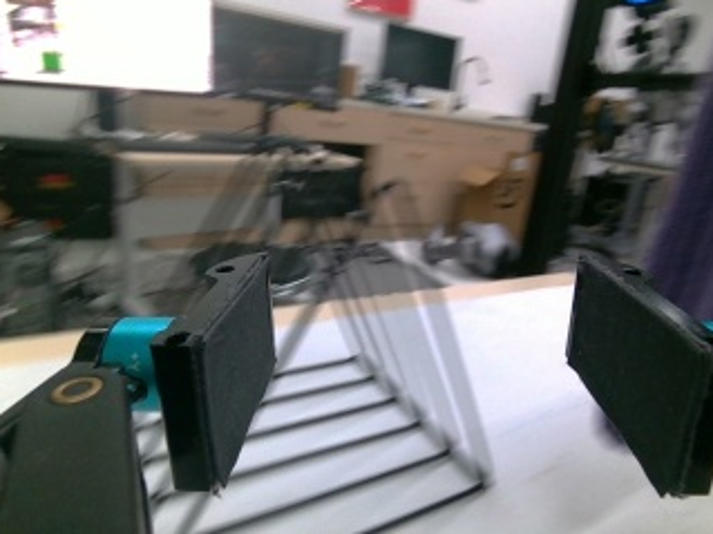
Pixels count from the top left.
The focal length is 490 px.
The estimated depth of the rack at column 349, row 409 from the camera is 344mm.
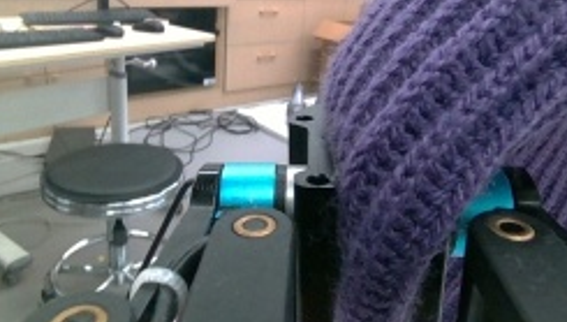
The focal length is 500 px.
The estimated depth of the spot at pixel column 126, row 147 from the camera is 1334mm.
